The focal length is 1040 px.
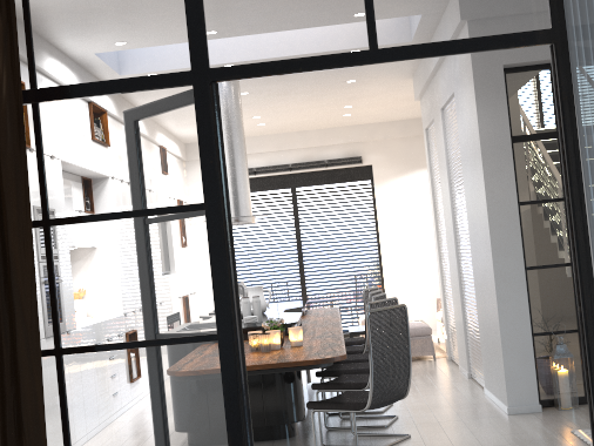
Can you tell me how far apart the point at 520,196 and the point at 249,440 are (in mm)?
4889

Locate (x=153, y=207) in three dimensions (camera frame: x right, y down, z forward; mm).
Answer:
(-567, -62, 4073)

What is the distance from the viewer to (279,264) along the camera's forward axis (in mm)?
16984

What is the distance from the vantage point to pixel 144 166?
13.4 ft

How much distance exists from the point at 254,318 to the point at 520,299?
207 cm

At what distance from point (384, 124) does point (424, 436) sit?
9.53 metres

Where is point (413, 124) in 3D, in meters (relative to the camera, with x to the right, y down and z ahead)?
(1.83, -1.54, 16.55)

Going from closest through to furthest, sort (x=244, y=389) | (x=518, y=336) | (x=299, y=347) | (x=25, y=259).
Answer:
1. (x=25, y=259)
2. (x=244, y=389)
3. (x=299, y=347)
4. (x=518, y=336)

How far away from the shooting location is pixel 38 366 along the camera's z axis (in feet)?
12.0

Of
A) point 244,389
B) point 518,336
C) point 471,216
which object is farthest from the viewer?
point 471,216

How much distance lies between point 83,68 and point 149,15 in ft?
1.10

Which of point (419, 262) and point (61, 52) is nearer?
point (61, 52)

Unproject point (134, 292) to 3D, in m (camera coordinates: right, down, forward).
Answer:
(-0.64, 0.28, 4.07)

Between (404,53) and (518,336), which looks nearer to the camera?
(404,53)

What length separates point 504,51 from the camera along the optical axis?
822cm

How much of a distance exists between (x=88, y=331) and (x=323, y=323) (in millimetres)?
4884

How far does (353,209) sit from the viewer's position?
1677 cm

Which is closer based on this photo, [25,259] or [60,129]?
[25,259]

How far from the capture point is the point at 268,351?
6.61 metres

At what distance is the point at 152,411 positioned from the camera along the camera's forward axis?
4054 mm

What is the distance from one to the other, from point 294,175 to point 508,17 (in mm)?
12740

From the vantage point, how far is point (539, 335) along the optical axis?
8333 millimetres

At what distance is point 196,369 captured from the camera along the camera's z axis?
4050mm
